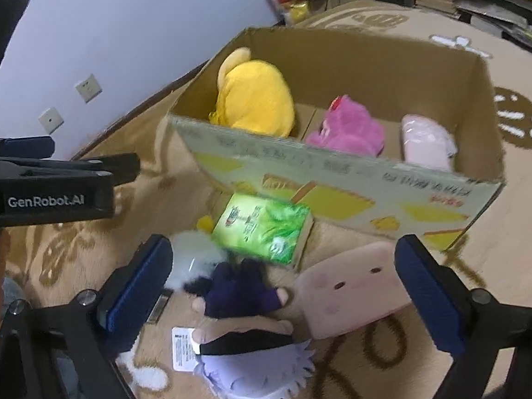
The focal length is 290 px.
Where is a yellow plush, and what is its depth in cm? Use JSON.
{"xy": [253, 98], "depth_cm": 26.1}
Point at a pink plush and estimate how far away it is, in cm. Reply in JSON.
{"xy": [349, 128], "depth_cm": 26.0}
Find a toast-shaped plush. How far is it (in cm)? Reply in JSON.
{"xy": [354, 287], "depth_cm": 16.3}
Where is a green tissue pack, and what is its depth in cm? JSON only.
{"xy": [266, 227], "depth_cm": 22.3}
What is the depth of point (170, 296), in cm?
22.3
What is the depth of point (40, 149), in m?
0.170
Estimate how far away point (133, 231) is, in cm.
26.9
